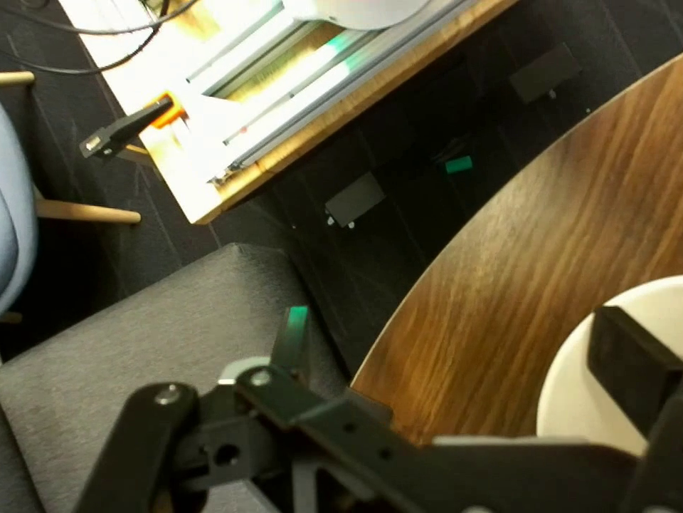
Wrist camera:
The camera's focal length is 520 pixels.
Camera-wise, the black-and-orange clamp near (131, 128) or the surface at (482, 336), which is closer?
Comparing the black-and-orange clamp near (131, 128) with the surface at (482, 336), the nearer to the camera is the surface at (482, 336).
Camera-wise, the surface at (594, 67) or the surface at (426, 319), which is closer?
Comparing the surface at (594, 67) with the surface at (426, 319), the nearer to the camera is the surface at (426, 319).
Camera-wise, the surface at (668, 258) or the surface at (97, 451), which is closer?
Comparing the surface at (668, 258) with the surface at (97, 451), the nearer to the camera is the surface at (668, 258).
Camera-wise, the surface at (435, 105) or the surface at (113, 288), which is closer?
Comparing the surface at (435, 105) with the surface at (113, 288), the nearer to the camera is the surface at (435, 105).
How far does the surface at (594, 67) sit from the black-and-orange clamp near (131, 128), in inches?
distance from the black-and-orange clamp near (131, 128) to the surface at (594, 67) is roughly 38.0 inches
